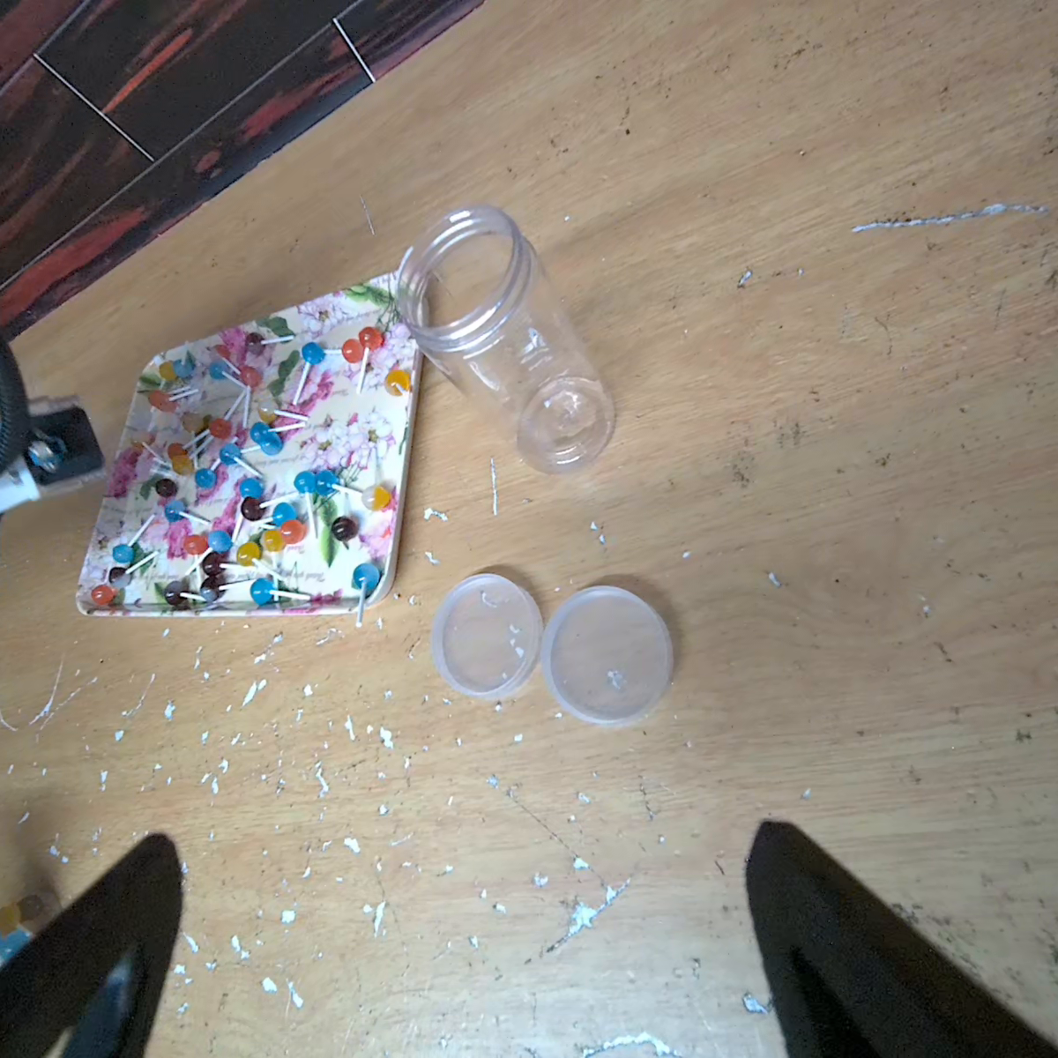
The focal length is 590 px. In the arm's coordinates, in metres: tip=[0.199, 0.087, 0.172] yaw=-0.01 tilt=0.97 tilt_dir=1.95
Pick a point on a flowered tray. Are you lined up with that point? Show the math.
Flowered tray: at (324, 416)
Spot straight below the gripper: (667, 827)
Gap right in the picture: about -0.191 m
Gap up in the picture: about 0.226 m
Picture right, in the arm's axes = (cos(yaw), sin(yaw)) = (cos(-0.01), sin(-0.01)) = (1.000, -0.010)
Picture up, in the arm's axes = (-sin(yaw), cos(yaw)) = (0.010, 1.000)
Move = gap right * picture right + gap up * picture up = -0.191 * (1.000, -0.010) + 0.226 * (0.010, 1.000) = (-0.189, 0.228) m
Goal = tip + move = (0.199, 0.087) + (-0.189, 0.228) = (0.010, 0.315) m
Length of the move = sqrt((-0.189)^2 + 0.228^2) = 0.296 m
Lined up (within 0.02 m)? 0.296 >= 0.02, so no
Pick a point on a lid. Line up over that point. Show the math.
Lid: at (606, 637)
Spot straight below the gripper: (667, 827)
Gap right in the picture: about -0.016 m
Gap up in the picture: about 0.071 m
Picture right, in the arm's axes = (cos(yaw), sin(yaw)) = (cos(-0.01), sin(-0.01)) = (1.000, -0.010)
Picture up, in the arm's axes = (-sin(yaw), cos(yaw)) = (0.010, 1.000)
Move = gap right * picture right + gap up * picture up = -0.016 * (1.000, -0.010) + 0.071 * (0.010, 1.000) = (-0.015, 0.071) m
Goal = tip + move = (0.199, 0.087) + (-0.015, 0.071) = (0.184, 0.158) m
Length of the move = sqrt((-0.015)^2 + 0.071^2) = 0.073 m
Lined up to begin with (within 0.02 m)? 0.073 >= 0.02, so no
